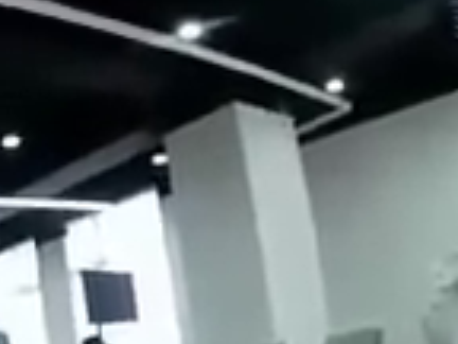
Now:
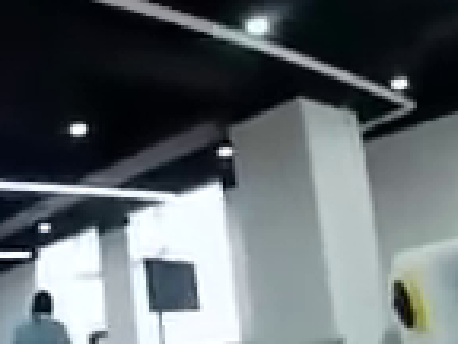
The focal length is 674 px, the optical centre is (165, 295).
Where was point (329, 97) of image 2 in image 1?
[264, 101]
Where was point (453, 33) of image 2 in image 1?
[390, 33]
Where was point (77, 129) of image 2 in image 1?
[10, 140]
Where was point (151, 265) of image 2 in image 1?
[88, 277]
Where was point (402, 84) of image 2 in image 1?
[338, 86]
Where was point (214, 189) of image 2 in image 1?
[150, 197]
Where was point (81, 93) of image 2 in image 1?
[14, 104]
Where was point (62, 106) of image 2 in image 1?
out of view
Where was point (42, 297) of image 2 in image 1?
out of view
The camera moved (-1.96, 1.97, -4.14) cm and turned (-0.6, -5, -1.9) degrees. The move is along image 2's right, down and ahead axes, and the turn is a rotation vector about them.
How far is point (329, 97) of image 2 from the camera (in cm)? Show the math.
In image 1: (264, 101)
Lens distortion: too large to triangulate
Depth by eye ~ 503.7 cm
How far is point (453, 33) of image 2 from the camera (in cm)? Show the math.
In image 1: (390, 33)
Lens distortion: too large to triangulate
Depth by eye ~ 406.0 cm
